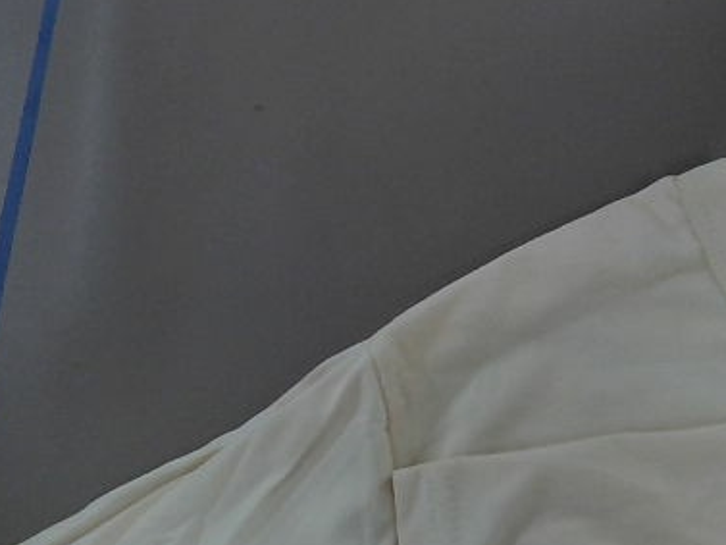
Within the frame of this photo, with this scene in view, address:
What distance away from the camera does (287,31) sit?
0.392 metres

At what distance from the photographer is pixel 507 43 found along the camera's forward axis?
1.173 feet

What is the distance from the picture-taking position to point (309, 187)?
14.16 inches

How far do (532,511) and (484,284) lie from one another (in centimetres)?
7.8

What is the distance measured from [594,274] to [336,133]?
0.120 m

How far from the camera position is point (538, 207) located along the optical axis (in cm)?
32.9

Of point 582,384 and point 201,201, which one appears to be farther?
point 201,201

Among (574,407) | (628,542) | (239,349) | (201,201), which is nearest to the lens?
(628,542)

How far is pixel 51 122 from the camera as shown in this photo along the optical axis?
414mm

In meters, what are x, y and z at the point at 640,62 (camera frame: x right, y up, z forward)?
(0.103, 0.079, 0.338)

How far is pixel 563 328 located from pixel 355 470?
8.6cm

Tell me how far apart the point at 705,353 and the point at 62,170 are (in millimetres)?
280

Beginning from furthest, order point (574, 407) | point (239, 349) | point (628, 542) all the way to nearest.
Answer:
1. point (239, 349)
2. point (574, 407)
3. point (628, 542)

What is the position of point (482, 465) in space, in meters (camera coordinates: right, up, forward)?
(0.039, -0.064, 0.298)

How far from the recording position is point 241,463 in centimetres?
31.8

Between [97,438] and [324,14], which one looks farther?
[324,14]

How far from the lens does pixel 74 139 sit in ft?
1.332

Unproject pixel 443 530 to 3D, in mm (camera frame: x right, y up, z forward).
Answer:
(26, -84, 294)

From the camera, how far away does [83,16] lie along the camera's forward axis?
1.422 feet

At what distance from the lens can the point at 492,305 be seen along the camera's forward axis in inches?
12.40

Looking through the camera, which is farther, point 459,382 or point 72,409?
point 72,409

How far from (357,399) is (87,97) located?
205 millimetres
